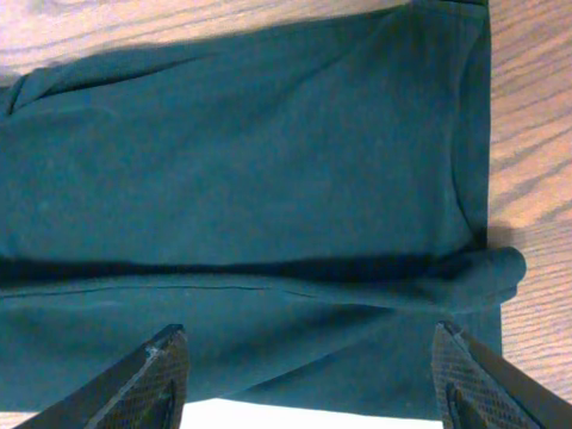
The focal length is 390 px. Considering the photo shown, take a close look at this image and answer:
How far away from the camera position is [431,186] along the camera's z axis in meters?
0.26

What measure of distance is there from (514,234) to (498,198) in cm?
2.6

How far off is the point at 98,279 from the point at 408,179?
249mm

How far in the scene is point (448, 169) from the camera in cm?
25.3

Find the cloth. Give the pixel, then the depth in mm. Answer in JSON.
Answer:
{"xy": [228, 155], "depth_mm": 288}

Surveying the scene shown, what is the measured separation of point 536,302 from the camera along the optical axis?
244mm

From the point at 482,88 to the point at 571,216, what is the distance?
0.10m

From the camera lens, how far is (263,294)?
284 millimetres

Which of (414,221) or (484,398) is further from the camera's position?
(414,221)

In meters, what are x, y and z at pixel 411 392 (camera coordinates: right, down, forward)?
(0.088, 0.124, 0.263)

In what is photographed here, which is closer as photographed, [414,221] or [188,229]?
[414,221]

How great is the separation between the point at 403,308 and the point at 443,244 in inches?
1.99

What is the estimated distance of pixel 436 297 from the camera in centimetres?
23.9

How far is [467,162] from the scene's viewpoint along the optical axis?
0.823ft

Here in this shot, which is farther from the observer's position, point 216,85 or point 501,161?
point 216,85

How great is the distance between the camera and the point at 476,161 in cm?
24.9

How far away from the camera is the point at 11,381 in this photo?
0.33m

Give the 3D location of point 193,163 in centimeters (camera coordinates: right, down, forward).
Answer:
(-6.9, -3.8, 29.4)
